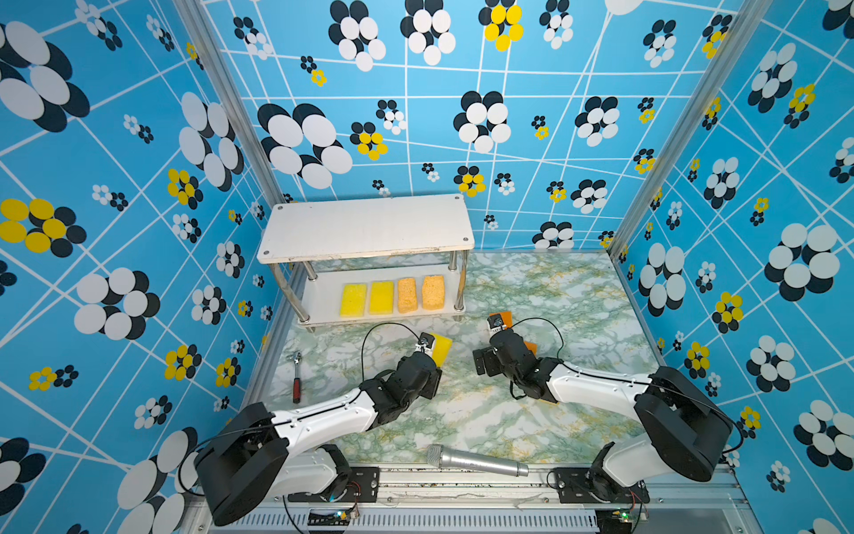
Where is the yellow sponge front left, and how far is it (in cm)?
(381, 292), 101.7 cm
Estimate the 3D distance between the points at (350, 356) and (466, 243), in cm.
49.2
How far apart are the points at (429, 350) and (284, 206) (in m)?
0.526
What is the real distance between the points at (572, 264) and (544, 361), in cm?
62.1
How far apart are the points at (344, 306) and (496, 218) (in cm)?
60.5
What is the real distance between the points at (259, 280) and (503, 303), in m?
0.776
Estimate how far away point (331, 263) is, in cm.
119.9
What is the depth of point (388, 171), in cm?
102.3
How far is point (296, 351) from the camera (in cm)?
95.9
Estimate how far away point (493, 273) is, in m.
1.163
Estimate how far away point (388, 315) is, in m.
0.980
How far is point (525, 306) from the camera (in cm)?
107.7
